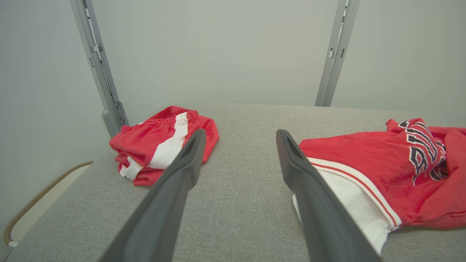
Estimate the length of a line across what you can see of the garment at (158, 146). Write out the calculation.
Actual span: about 18.2 cm
Edge pixels: (119, 163), (214, 122)
Span in pixels = sqrt((214 - 119)^2 + (163 - 122)^2) = 103 px
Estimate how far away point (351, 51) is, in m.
0.704
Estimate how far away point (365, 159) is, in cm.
22.3
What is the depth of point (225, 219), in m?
0.217
